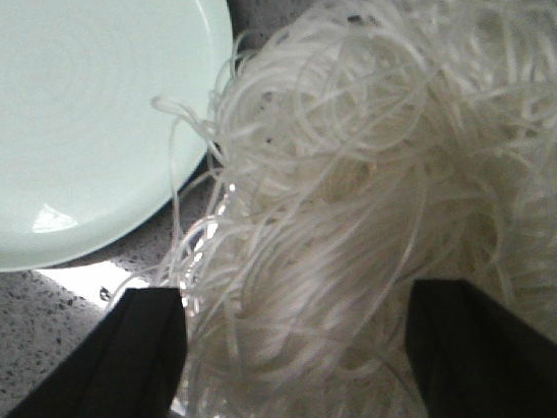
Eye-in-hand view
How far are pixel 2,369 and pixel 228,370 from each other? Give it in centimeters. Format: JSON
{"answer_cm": 14.2}
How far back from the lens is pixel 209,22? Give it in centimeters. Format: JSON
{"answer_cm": 22.5}
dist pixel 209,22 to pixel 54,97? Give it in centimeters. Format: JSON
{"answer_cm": 8.1}
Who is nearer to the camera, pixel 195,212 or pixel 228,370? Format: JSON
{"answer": "pixel 228,370"}
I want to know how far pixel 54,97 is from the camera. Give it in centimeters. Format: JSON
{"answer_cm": 23.5}
